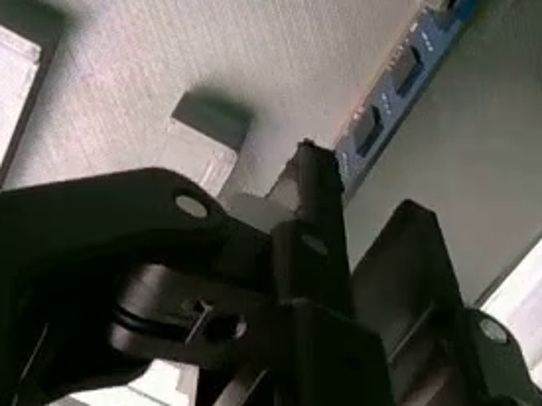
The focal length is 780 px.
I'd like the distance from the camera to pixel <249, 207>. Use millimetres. 137 mm.
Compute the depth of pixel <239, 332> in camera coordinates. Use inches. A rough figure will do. 4 in.
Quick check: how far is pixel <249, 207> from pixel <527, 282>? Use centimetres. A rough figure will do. 10 cm.
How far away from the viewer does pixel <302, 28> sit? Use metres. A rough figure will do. 0.18 m.
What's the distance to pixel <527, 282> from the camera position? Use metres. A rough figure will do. 0.20 m.
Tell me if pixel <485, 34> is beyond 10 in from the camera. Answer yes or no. No.
